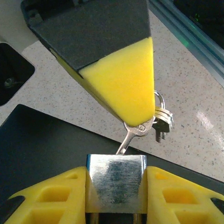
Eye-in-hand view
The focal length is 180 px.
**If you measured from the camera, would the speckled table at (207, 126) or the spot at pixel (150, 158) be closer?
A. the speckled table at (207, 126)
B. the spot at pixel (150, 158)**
B

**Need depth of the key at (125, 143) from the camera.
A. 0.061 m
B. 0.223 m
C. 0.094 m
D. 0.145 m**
C

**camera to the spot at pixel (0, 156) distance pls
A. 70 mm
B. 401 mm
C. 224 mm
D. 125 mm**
D

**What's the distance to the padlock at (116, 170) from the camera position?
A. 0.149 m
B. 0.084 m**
B

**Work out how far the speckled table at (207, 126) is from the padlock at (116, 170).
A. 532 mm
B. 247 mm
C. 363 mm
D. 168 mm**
B

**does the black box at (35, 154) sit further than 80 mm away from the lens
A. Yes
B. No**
A

